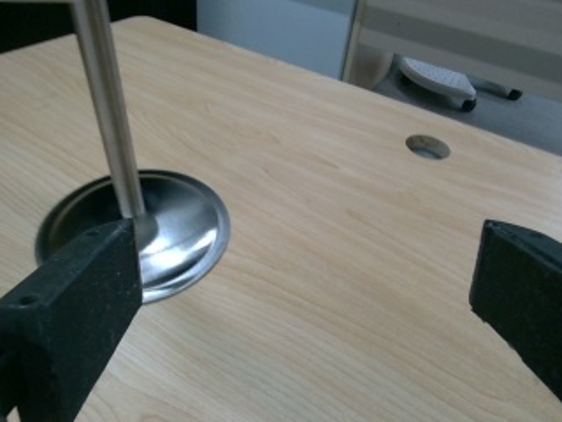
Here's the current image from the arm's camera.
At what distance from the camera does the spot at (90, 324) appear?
Around 0.070 m.
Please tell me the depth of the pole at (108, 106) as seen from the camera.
Around 0.223 m.
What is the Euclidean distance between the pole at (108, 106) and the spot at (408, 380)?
Around 0.247 m.
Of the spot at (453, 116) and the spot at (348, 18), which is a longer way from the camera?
The spot at (453, 116).
